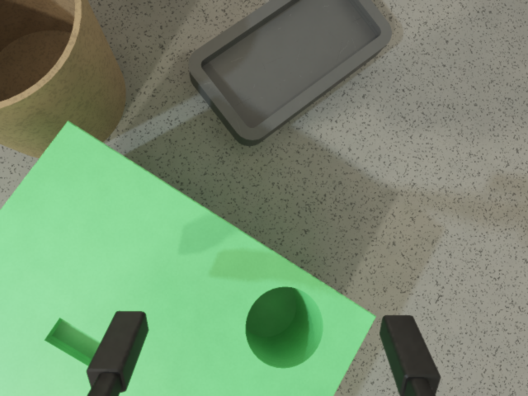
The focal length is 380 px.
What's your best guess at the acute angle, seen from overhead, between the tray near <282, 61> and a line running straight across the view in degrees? 38
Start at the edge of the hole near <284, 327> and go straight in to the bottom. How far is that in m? 0.049
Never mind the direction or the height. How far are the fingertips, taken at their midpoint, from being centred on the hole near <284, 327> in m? 0.017
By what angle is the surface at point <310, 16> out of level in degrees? 0
